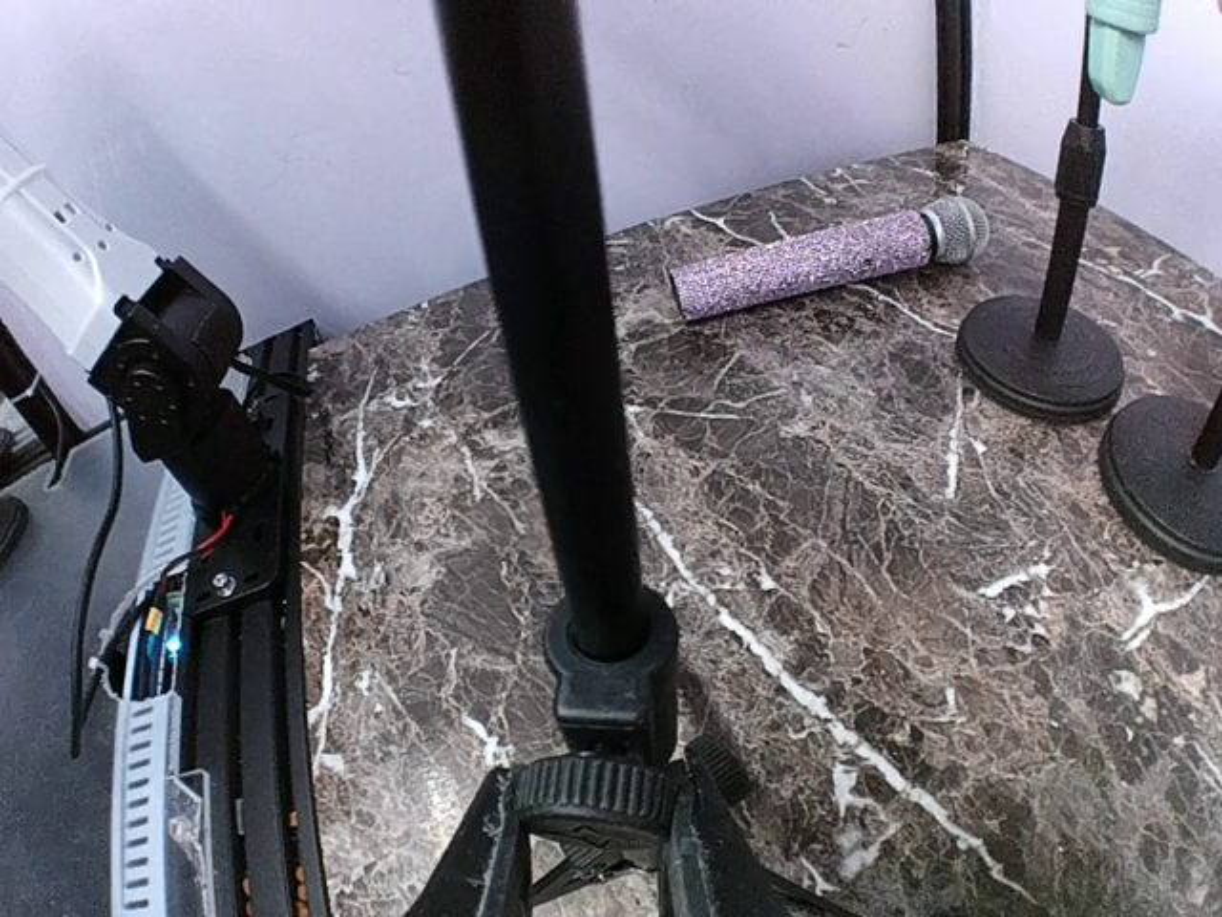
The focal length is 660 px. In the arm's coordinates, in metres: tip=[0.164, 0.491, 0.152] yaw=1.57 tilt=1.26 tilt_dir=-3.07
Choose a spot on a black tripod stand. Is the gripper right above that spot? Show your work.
Black tripod stand: pixel (625, 807)
Spot straight below the gripper: (678, 901)
Error right in the picture ≈ 0.007 m, ignoring height (the point only appears left of the landing spot because of the viewpoint)
Error up in the picture ≈ -0.007 m, ignoring height (the point only appears above the landing spot because of the viewpoint)
Picture right, in the arm's axes = (cos(yaw), sin(yaw)) = (cos(1.57), sin(1.57)) = (0.001, 1.000)
Picture up, in the arm's axes = (-sin(yaw), cos(yaw)) = (-1.000, 0.001)
Move = error right × picture right + error up × picture up = 0.007 × (0.001, 1.000) + (-0.007) × (-1.000, 0.001) = (0.007, 0.007) m
New position = tip + move = (0.164, 0.491) + (0.007, 0.007) = (0.171, 0.498) m
Length of the move = √(0.007² + 0.007²) = 0.010 m
Lined up (within 0.02 m)? 0.010 < 0.02, so yes
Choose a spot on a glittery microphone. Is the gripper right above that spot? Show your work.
Glittery microphone: pixel (948, 234)
Spot straight below the gripper: (678, 901)
Error right in the picture ≈ 0.225 m
Error up in the picture ≈ 0.354 m
Picture right, in the arm's axes = (cos(yaw), sin(yaw)) = (cos(1.57), sin(1.57)) = (0.001, 1.000)
Picture up, in the arm's axes = (-sin(yaw), cos(yaw)) = (-1.000, 0.001)
Move = error right × picture right + error up × picture up = 0.225 × (0.001, 1.000) + 0.354 × (-1.000, 0.001) = (-0.354, 0.225) m
New position = tip + move = (0.164, 0.491) + (-0.354, 0.225) = (-0.190, 0.716) m
Length of the move = √((-0.354)² + 0.225²) = 0.419 m
Lined up (within 0.02 m)? 0.419 ≥ 0.02, so no
